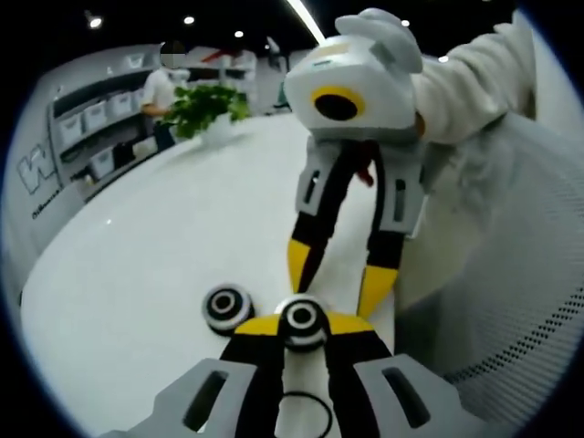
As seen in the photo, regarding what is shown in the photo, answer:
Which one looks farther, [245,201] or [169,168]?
[169,168]

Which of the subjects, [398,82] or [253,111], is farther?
[253,111]

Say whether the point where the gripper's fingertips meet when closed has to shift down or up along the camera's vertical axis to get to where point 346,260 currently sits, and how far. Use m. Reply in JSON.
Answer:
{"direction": "up", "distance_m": 0.022}

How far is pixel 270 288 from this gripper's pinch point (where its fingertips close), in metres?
0.060

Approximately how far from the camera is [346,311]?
0.143 m

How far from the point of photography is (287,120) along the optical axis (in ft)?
3.756

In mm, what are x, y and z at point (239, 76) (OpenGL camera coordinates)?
(-1228, 3055, -3004)

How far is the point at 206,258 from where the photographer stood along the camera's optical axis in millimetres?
203

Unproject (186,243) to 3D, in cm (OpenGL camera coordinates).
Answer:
(-14.9, -2.5, -22.6)

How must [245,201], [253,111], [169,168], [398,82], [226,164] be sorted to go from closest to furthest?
[398,82] < [245,201] < [226,164] < [169,168] < [253,111]

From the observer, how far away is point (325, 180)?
0.456 ft

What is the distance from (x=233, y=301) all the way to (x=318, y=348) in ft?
0.239

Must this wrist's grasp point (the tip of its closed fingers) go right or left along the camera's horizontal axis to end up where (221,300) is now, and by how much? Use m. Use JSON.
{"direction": "left", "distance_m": 0.065}

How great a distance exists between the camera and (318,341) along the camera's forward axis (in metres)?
0.113

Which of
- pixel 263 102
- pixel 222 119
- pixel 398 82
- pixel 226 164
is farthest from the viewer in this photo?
pixel 263 102

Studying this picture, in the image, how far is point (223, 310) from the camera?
12.7 cm

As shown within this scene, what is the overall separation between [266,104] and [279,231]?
5.181 meters

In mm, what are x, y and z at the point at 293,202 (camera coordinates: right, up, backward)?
(-8, 33, -285)

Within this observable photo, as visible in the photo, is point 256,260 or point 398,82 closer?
point 398,82

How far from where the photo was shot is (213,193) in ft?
1.102

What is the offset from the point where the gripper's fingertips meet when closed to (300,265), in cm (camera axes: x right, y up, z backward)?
(-0.2, 2.7, -3.0)

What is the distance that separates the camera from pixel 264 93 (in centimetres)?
413.0

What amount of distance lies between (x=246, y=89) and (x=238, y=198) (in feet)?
13.895

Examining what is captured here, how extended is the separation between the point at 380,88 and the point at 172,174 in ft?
2.013

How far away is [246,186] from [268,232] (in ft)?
0.491

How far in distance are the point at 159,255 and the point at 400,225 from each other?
0.273m

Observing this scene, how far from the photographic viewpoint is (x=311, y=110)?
0.314 feet
